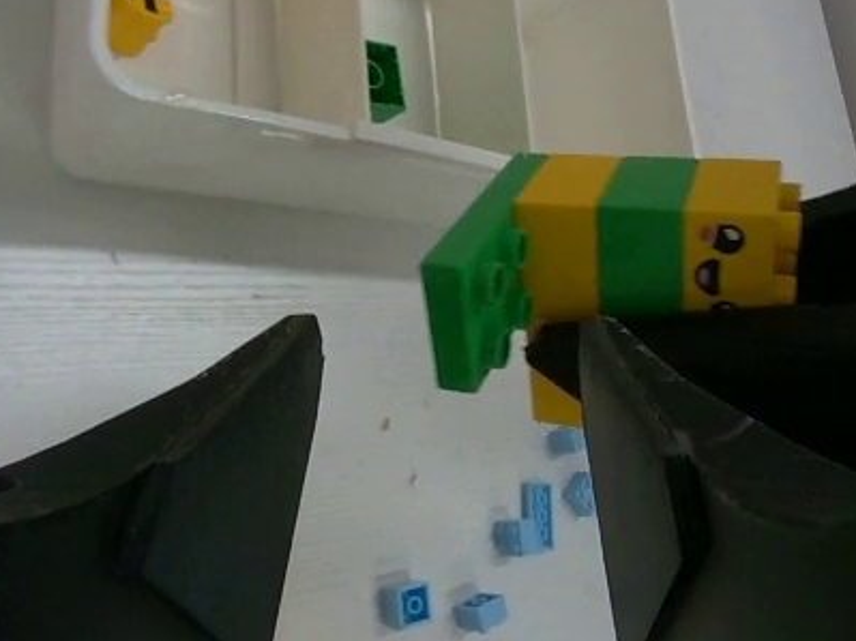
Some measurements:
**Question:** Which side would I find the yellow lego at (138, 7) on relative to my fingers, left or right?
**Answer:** left

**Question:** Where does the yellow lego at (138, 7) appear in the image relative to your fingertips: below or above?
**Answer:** above

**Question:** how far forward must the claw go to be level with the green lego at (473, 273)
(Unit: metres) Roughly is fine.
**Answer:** 0.02

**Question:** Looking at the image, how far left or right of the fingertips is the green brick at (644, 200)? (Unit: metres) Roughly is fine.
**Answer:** right by 0.04

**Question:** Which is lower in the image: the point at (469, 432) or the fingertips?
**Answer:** the point at (469, 432)

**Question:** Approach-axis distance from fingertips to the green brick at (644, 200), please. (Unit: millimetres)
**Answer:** 42

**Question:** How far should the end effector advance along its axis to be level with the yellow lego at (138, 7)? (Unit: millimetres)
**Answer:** 170

